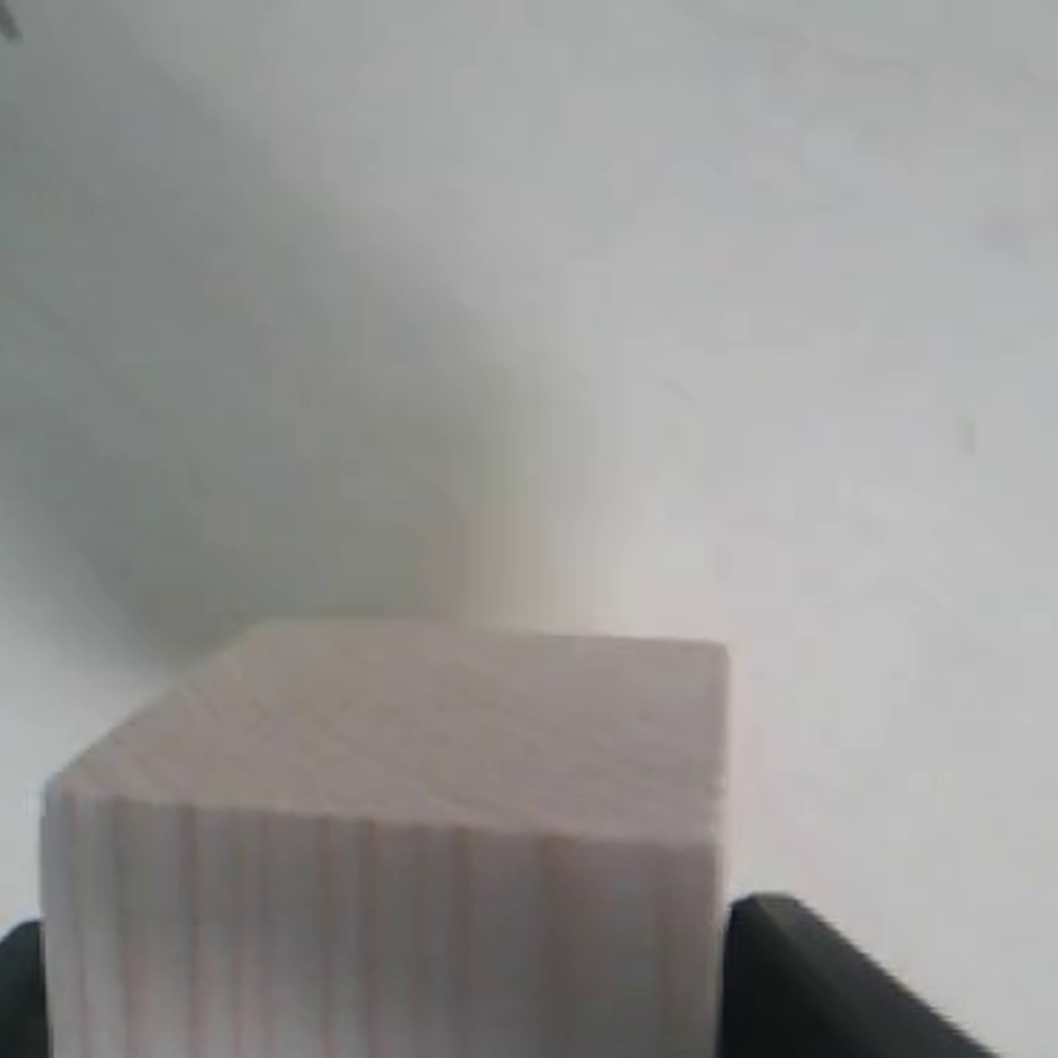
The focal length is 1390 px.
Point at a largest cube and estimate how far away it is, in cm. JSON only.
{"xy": [381, 886], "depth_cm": 9.3}
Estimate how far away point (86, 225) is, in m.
0.167
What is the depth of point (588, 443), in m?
0.158
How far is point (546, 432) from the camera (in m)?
0.159
